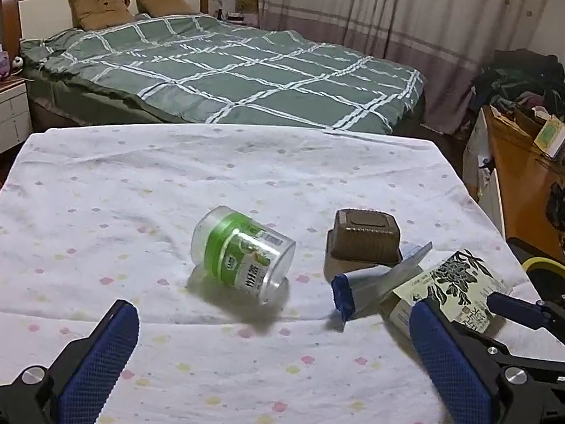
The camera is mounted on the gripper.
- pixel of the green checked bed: (x=229, y=71)
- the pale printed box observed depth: 25.3 cm
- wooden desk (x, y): (x=523, y=180)
